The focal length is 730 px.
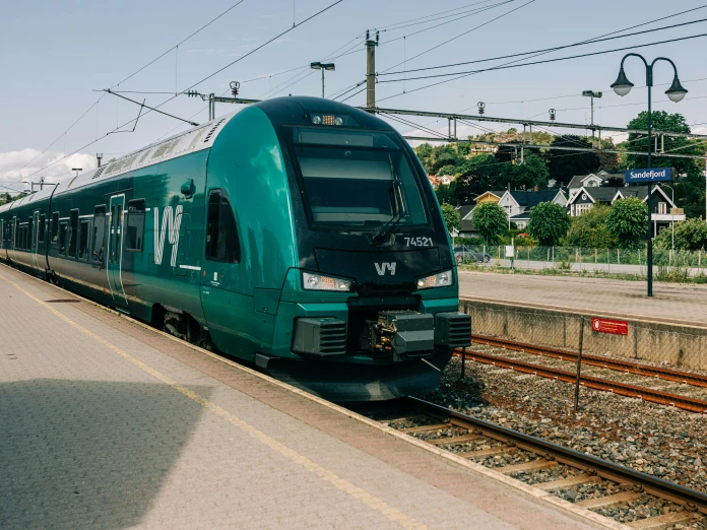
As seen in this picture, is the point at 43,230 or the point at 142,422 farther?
the point at 43,230

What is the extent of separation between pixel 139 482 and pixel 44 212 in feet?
70.1

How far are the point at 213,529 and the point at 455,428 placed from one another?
435 cm

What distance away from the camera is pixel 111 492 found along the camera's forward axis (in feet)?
17.5

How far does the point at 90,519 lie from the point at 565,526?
10.4 ft

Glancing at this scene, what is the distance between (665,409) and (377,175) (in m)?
5.10

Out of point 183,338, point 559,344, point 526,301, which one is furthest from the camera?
point 526,301

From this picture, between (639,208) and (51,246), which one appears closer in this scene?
(51,246)

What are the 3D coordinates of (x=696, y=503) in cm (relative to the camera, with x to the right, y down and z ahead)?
(286, 199, 610)

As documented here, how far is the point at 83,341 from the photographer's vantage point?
12439 millimetres

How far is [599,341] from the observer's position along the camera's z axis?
14536 millimetres

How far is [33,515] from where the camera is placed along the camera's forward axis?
16.2ft

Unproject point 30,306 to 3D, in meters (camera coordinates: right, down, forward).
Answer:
(-7.98, 1.02, 18.24)

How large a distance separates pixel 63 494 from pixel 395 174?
5.27 meters

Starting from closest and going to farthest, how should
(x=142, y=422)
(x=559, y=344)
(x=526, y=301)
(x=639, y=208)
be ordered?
(x=142, y=422) → (x=559, y=344) → (x=526, y=301) → (x=639, y=208)

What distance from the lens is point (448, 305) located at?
8707 mm

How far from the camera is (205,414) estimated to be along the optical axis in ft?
24.5

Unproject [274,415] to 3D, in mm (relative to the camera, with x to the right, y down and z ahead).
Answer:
(-797, 1527, 7438)

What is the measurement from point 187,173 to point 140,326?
182 inches

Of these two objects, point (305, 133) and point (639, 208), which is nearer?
point (305, 133)

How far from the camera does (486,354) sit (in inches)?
550

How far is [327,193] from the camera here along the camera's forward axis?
8.43 meters

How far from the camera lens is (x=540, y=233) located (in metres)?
60.9
